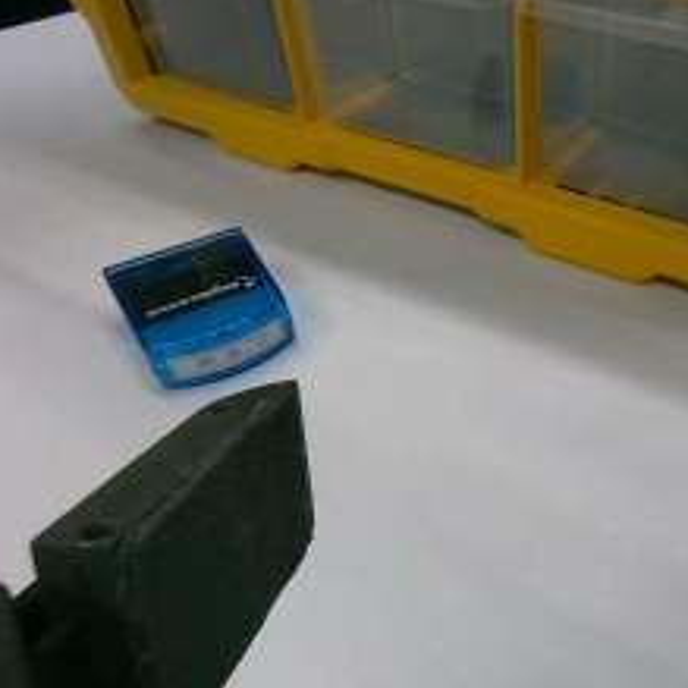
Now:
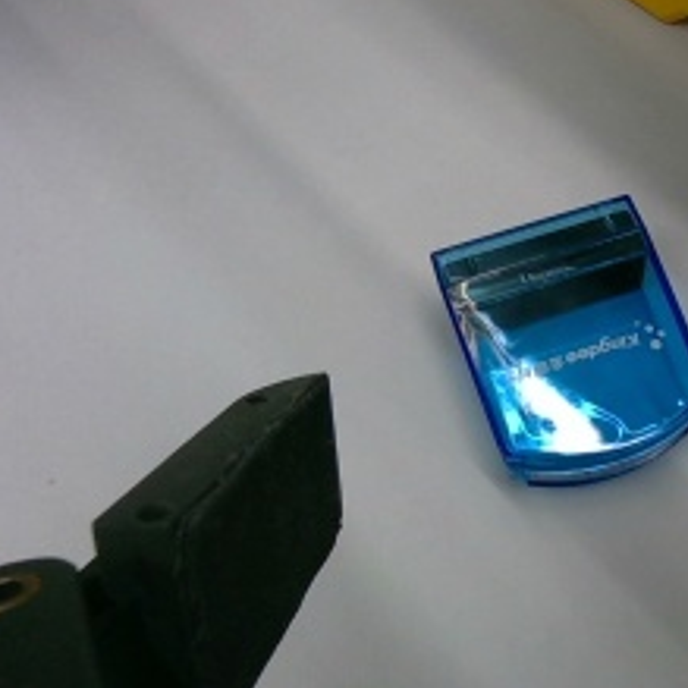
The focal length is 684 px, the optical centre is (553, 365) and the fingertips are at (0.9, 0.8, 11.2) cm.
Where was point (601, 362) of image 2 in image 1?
[214, 298]
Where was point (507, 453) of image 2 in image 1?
[160, 375]
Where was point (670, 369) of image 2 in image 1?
[259, 293]
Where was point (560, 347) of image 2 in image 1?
[188, 297]
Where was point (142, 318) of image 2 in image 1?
out of view
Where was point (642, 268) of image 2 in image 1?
[244, 257]
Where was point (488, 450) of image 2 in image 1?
[149, 379]
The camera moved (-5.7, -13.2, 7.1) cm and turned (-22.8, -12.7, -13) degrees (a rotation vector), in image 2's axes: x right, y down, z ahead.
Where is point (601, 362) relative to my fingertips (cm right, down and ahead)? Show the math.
In image 1: (214, 298)
Lens distortion: small
Corrected for the turn = (214, 298) rotated by (22.8, 12.7, 13) degrees = (409, -51)
Shift in y = -51 − 362 = -413 px
Pixels from centre = -51 − 365 = -416 px
Depth = (focal length × move down − pixels from centre × move ahead) ÷ shift = (684 × (-13.2) − (-416) × 7.1) ÷ (-413) = (-9028.8 − (-2953.6)) ÷ (-413) = -6075.2 ÷ (-413) = 14.7 cm
Right of the camera = (x − centre x) × depth ÷ focal length = (601 − 553) × 14.7 ÷ 684 = 1.0 cm
Down from the camera = (y − centre y) × depth ÷ focal length = (362 − 365) × 14.7 ÷ 684 = -0.1 cm
Offset = (right, down, depth) − fingertips = (1.0, -0.1, 14.7) − (0.9, 0.8, 11.2) = (0.1, -0.9, 3.5) cm
Is that point where the fingertips would close? no
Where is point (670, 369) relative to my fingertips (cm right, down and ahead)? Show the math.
In image 1: (259, 293)
Lens distortion: small
Corrected for the turn = (259, 293) rotated by (22.8, 12.7, 13) degrees = (454, -50)
Shift in y = -50 − 369 = -419 px
Pixels from centre = -50 − 365 = -415 px
Depth = (focal length × move down − pixels from centre × move ahead) ÷ shift = (684 × (-13.2) − (-415) × 7.1) ÷ (-419) = (-9028.8 − (-2946.5)) ÷ (-419) = -6082.3 ÷ (-419) = 14.5 cm
Right of the camera = (x − centre x) × depth ÷ focal length = (670 − 553) × 14.5 ÷ 684 = 2.5 cm
Down from the camera = (y − centre y) × depth ÷ focal length = (369 − 365) × 14.5 ÷ 684 = 0.1 cm
Offset = (right, down, depth) − fingertips = (2.5, 0.1, 14.5) − (0.9, 0.8, 11.2) = (1.6, -0.7, 3.3) cm
Is that point where the fingertips would close? no
